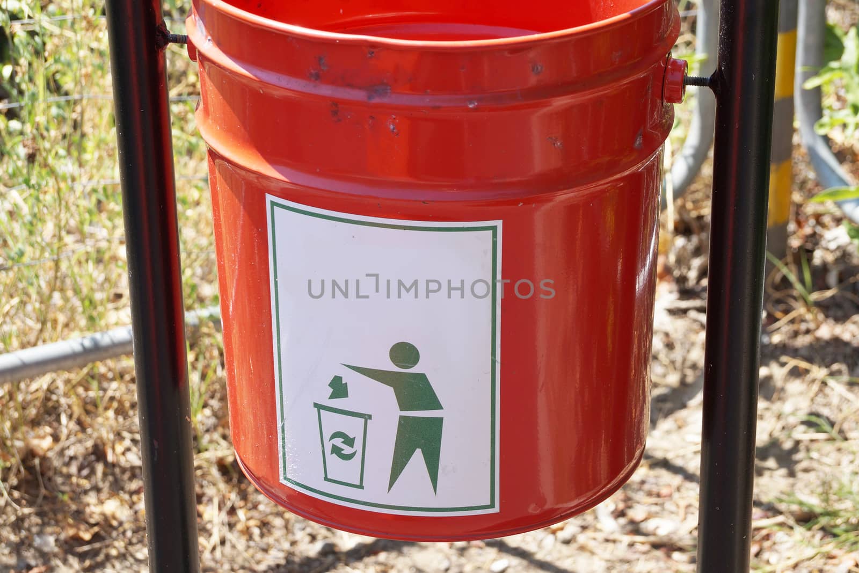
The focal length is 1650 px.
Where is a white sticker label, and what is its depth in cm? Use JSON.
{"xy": [386, 360], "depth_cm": 111.1}
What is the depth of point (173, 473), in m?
1.267
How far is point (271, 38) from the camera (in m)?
1.066
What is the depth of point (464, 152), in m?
1.062
